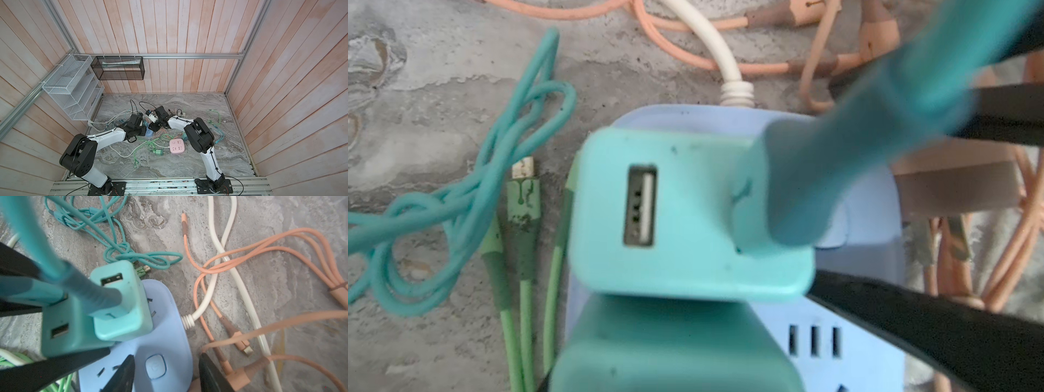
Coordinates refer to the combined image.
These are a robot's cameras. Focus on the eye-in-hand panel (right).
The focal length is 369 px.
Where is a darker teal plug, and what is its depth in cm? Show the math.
Pixel: (673, 359)
Opposite edges: (549, 383), (802, 383)
Size in the image = 802 - 549 = 253 px
Real size ≈ 3.9 cm
Distance from the camera = focal length * real size / size in the image = 369 * 3.9 / 253 = 5.7 cm
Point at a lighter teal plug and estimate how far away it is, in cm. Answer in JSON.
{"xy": [690, 212], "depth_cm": 5.9}
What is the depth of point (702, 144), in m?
0.062
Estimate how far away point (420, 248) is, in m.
0.128
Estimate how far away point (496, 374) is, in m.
0.125
